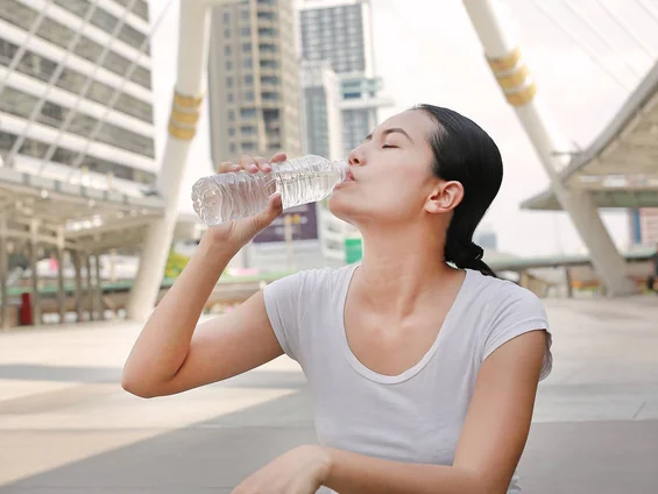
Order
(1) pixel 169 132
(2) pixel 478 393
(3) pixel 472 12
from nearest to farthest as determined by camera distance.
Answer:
(2) pixel 478 393
(3) pixel 472 12
(1) pixel 169 132

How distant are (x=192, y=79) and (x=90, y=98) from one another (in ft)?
168

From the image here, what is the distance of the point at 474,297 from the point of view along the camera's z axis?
2.20 metres

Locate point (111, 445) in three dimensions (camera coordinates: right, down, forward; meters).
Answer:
(-1.21, 1.10, 5.94)

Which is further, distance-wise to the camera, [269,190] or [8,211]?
[8,211]

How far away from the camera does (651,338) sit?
1351 cm

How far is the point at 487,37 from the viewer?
27.9 metres

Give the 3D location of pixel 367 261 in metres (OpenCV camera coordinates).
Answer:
(0.08, 0.03, 2.34)

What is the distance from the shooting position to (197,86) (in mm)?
30836

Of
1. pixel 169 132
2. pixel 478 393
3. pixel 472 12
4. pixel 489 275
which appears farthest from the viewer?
pixel 169 132

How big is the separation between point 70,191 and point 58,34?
47.4 meters

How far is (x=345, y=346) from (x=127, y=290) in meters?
61.8

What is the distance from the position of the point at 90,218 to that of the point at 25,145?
34.0 meters

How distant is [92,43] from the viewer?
256 ft

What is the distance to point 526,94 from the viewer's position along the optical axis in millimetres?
30732

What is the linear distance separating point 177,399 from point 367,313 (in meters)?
6.68

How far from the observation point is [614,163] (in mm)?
35381

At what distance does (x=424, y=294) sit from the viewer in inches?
89.8

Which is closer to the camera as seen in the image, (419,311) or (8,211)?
(419,311)

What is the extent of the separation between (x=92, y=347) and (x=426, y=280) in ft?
54.4

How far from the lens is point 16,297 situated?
6111 centimetres

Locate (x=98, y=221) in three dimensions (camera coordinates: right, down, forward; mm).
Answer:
(-8536, -927, 39552)

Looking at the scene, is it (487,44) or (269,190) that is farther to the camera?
(487,44)
